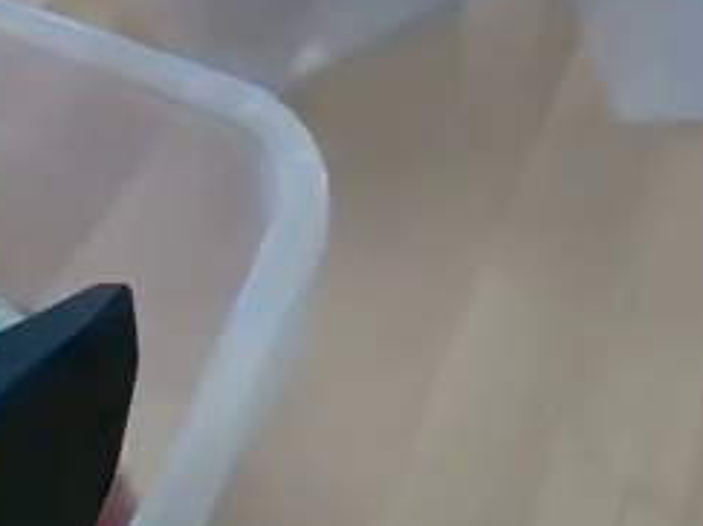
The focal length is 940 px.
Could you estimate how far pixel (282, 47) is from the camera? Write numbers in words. Thirty-eight centimetres
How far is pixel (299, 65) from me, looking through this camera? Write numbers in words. Thirty-nine centimetres
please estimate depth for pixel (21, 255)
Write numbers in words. Thirty-five centimetres
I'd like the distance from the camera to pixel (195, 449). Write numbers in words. Seventeen centimetres
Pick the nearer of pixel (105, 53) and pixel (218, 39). Pixel (105, 53)
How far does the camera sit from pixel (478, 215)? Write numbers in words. Thirty-eight centimetres
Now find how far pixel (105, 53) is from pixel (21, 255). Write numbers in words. Sixteen centimetres
